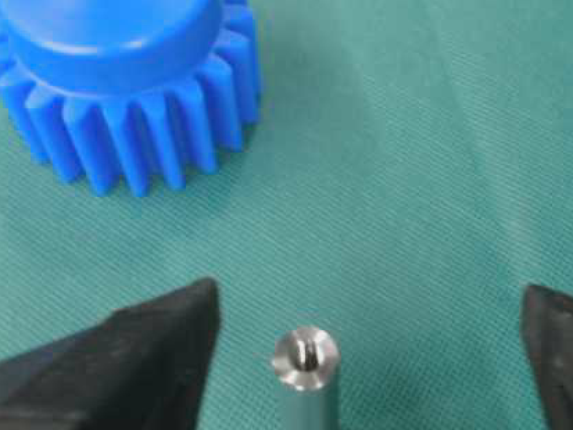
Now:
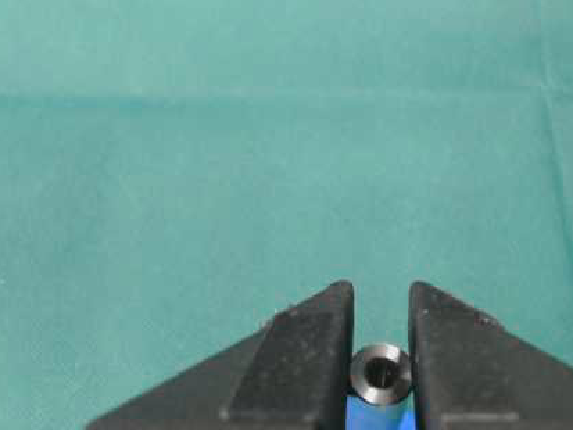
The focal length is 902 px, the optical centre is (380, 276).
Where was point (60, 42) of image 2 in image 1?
out of view
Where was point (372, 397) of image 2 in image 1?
moved
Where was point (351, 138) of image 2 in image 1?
out of view
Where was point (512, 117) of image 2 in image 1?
out of view
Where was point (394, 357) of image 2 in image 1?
moved
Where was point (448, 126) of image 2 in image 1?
out of view
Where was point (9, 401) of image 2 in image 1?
out of view
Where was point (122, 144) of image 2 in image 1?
out of view
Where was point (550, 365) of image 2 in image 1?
on the gripper
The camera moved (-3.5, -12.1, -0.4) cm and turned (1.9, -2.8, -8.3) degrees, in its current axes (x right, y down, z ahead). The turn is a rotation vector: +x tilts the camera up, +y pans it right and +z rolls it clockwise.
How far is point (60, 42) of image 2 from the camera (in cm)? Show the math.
Same point in image 1: out of view, so can't triangulate
Estimated depth ≈ 33.6 cm
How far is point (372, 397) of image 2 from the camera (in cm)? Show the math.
Same point in image 1: it moved, so can't triangulate
Estimated depth ≈ 14.3 cm
